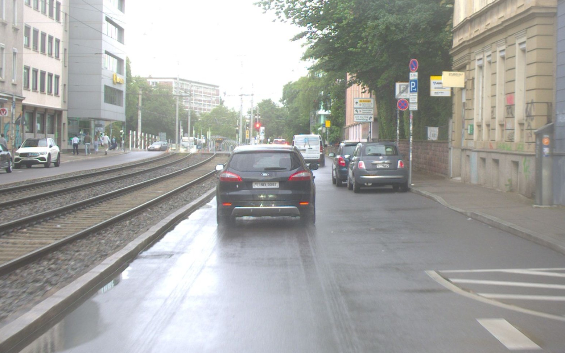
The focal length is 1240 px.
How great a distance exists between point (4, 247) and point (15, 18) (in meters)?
58.1

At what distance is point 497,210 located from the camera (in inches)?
953

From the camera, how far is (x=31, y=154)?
2654 inches

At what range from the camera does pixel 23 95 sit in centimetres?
7709

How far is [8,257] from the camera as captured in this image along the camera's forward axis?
1648 cm

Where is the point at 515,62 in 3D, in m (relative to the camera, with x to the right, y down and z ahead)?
(6.54, -3.18, 34.79)

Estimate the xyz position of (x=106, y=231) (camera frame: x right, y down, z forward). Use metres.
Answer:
(-2.93, 0.91, 20.67)

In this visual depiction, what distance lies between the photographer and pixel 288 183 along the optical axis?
2141cm

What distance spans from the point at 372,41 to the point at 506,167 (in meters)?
15.8

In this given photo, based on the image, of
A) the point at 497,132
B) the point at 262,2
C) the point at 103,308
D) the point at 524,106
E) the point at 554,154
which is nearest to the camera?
the point at 103,308

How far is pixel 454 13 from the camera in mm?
45001

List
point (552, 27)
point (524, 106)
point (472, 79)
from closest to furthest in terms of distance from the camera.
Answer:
point (552, 27)
point (524, 106)
point (472, 79)

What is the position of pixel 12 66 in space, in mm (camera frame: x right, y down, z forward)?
(-16147, -6568, 74507)

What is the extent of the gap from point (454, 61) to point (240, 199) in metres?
26.3

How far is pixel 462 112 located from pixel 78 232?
28.6 metres

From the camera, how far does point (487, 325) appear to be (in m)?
10.5

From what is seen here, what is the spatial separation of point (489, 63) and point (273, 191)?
18.7 meters

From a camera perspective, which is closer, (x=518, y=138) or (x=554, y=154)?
(x=554, y=154)

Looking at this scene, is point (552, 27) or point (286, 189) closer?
point (286, 189)

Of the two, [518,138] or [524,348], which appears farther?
[518,138]

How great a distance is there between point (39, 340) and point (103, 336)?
52 cm

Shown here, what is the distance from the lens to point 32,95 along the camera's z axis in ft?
260

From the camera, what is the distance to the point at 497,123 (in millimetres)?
37074
